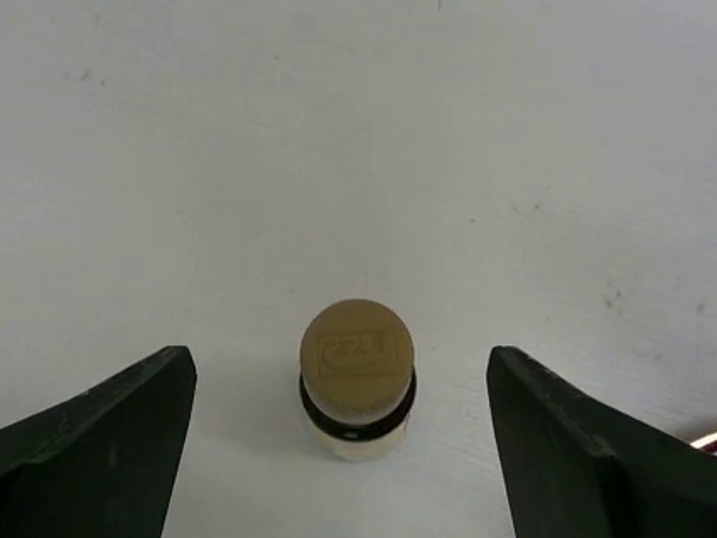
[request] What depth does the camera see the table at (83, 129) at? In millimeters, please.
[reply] 345 mm
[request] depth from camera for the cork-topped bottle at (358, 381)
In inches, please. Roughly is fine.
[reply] 6 in
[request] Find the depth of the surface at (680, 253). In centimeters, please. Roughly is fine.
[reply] 32 cm
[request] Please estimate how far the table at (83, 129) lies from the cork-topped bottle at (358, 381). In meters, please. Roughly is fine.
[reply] 0.26 m
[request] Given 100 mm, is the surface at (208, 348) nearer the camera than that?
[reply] no
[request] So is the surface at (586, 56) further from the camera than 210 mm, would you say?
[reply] yes
